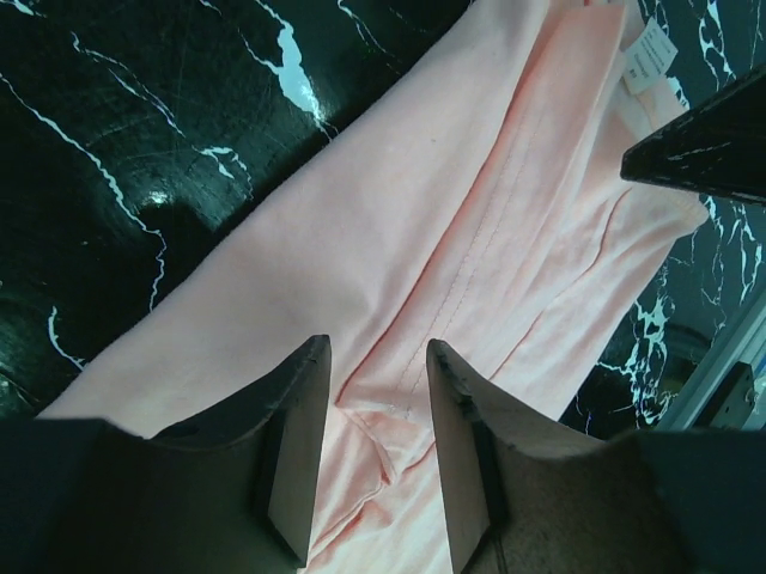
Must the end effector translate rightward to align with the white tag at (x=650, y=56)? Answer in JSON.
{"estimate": true}
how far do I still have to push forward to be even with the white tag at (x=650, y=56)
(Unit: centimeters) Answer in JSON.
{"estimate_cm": 16.7}
